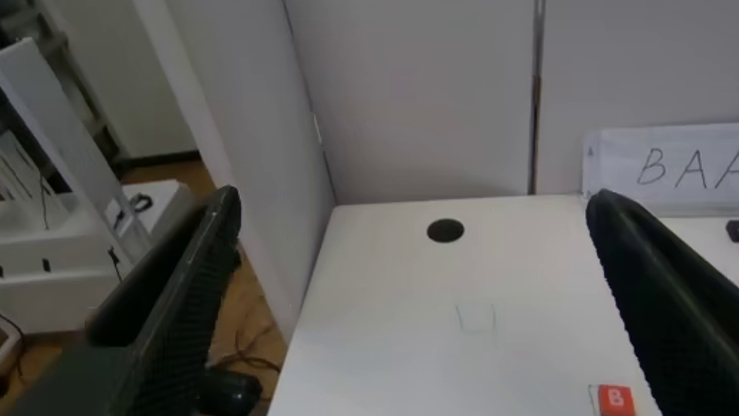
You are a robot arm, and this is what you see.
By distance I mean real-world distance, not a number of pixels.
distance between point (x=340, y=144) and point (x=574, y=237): 408 mm
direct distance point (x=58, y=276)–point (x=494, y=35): 1454 mm
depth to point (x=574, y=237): 681 mm
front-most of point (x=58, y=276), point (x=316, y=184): point (x=316, y=184)
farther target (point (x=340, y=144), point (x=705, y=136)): point (x=340, y=144)
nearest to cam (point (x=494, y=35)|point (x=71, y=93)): point (x=494, y=35)
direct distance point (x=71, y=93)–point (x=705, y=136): 2699 mm
